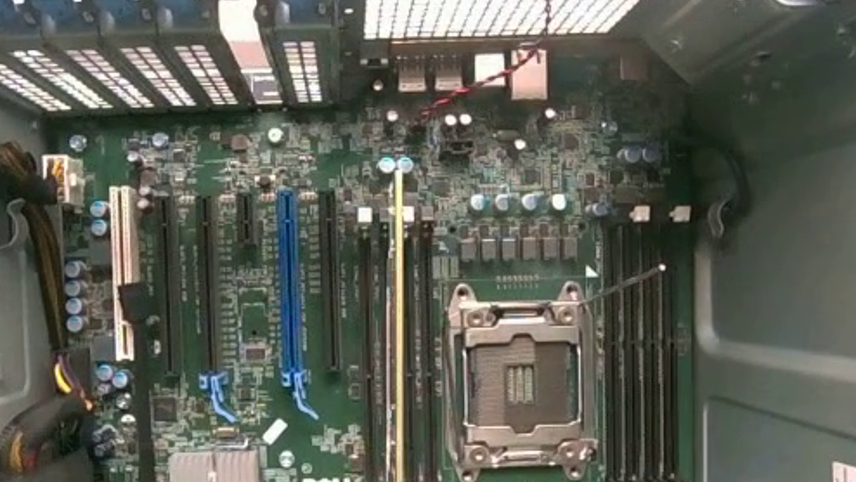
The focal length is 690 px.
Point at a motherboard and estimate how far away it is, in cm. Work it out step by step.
Location: (544, 359)
Opposite edges: (93, 383), (691, 333)
Apparent span = sqrt((691 - 93)**2 + (383 - 333)**2) = 600 px
Actual span ~ 30.9 cm
Distance from the camera = focal length * actual span / apparent span = 690 * 30.9 / 600 = 35.5 cm
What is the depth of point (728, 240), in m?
0.329
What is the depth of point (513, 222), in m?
0.350
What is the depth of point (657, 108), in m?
0.350
